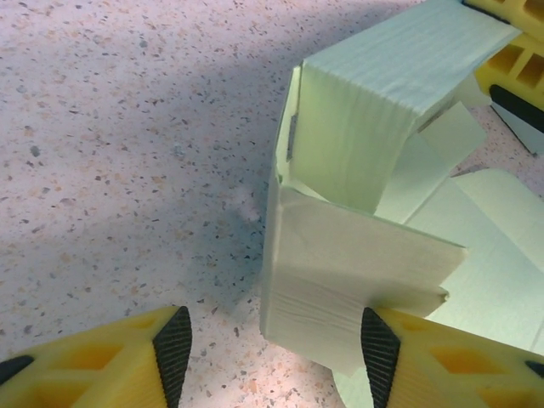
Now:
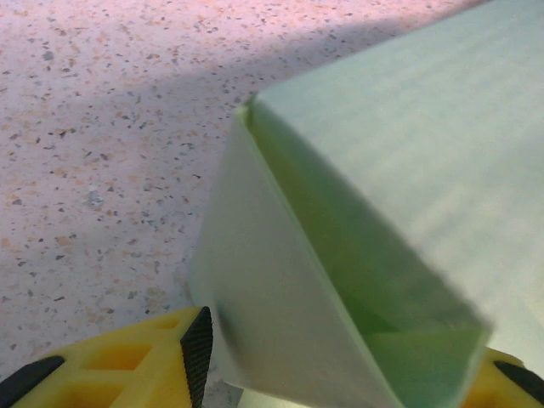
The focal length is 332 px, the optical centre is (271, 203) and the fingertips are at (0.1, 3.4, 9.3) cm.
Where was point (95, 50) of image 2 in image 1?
[177, 42]
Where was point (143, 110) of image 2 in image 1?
[212, 89]
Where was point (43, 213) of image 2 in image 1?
[143, 159]
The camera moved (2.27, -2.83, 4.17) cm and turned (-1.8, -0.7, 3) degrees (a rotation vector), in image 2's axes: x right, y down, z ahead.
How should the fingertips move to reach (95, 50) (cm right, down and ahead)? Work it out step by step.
In image 1: (177, 42)
Lens distortion: small
Without the rotation = (177, 42) rotated by (1.8, 0.7, -3) degrees = (171, 35)
Disparity in x = 171 - 95 = 76 px
Pixels from centre = 171 - 271 = -100 px
Depth = (focal length · move right - pixels from centre · move ahead) / disparity = (332 · 2.27 - (-100) · 4.17) / 76 = (753.64 - (-417)) / 76 = 1170.64 / 76 = 15.4 cm
Right of the camera ≈ -8.3 cm
Down from the camera ≈ -7.2 cm
From the fingertips = (right, down, depth) - fingertips = (-8.3, -7.2, 15.4) - (0.1, 3.4, 9.3) = (-8.4, -10.6, 6.1) cm
Between the fingers? no
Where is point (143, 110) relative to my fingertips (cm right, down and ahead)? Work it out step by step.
In image 1: (212, 89)
Lens distortion: small
Without the rotation = (212, 89) rotated by (1.8, 0.7, -3) degrees = (209, 81)
Disparity in x = 209 - 143 = 66 px
Pixels from centre = 209 - 271 = -62 px
Depth = (focal length · move right - pixels from centre · move ahead) / disparity = (332 · 2.27 - (-62) · 4.17) / 66 = (753.64 - (-258.54)) / 66 = 1012.18 / 66 = 15.3 cm
Right of the camera = (x - centre x) · depth / focal length = (143 - 271) · 15.3 / 332 = -5.9 cm
Down from the camera = (y - centre y) · depth / focal length = (110 - 203) · 15.3 / 332 = -4.3 cm
From the fingertips = (right, down, depth) - fingertips = (-5.9, -4.3, 15.3) - (0.1, 3.4, 9.3) = (-6.0, -7.7, 6.0) cm
Between the fingers? no
